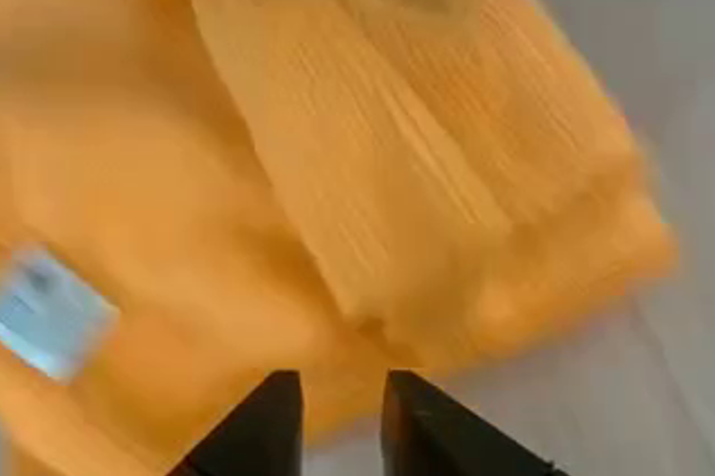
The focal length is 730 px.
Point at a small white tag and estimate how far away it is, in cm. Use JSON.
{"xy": [43, 310], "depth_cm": 15.4}
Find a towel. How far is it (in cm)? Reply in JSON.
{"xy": [217, 179], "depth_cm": 15.5}
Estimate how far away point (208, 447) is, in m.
0.076
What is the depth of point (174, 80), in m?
0.161
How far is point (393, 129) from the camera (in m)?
0.134
